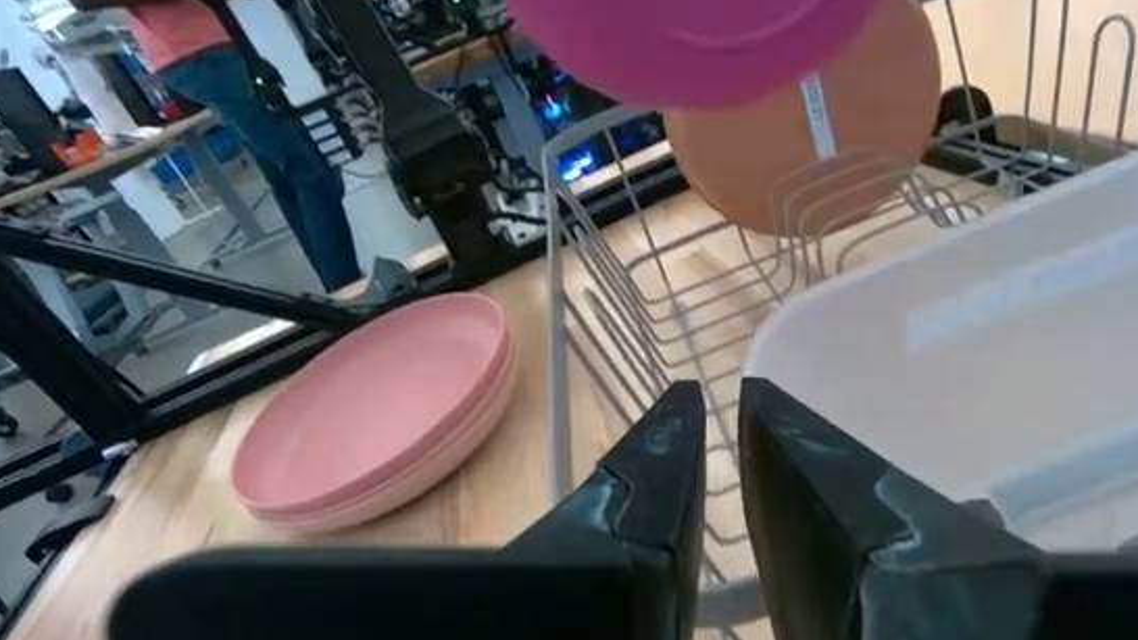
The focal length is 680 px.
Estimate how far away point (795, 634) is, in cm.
8.3
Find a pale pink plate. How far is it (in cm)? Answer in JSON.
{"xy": [386, 395], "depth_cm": 47.6}
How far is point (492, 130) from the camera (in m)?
2.289
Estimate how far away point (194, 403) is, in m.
0.622
